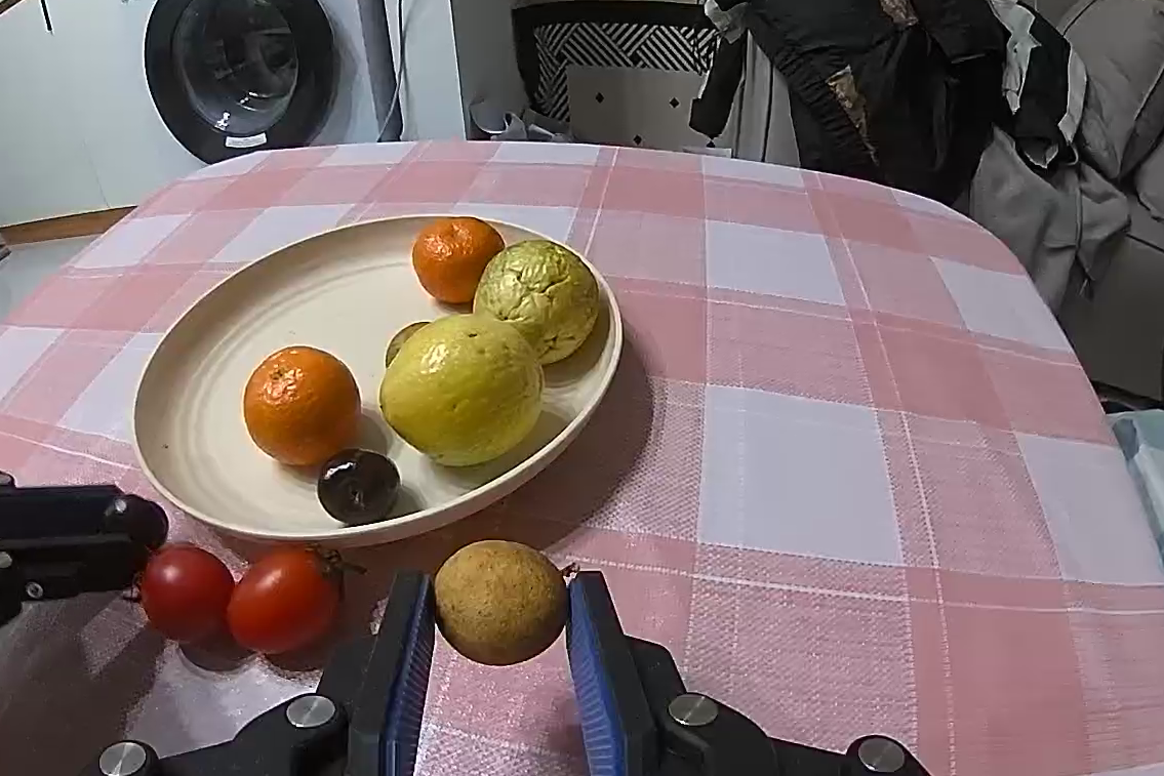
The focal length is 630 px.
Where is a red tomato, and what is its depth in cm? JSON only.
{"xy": [186, 583], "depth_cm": 16.0}
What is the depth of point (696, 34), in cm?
122.3
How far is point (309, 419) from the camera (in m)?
0.200
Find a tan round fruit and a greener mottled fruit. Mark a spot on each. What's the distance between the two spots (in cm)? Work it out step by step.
Tan round fruit: at (498, 593), depth ≈ 11.3 cm
Greener mottled fruit: at (538, 287), depth ≈ 21.6 cm
Difference across the image ≈ 8.3 cm
Depth difference = 21.6 - 11.3 = 10.3 cm
Straight-line distance = √(difference across the image² + depth difference²) = √(8.3² + 10.3²) = 13.2 cm
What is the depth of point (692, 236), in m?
0.322
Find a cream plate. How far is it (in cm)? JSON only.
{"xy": [339, 292], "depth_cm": 30.1}
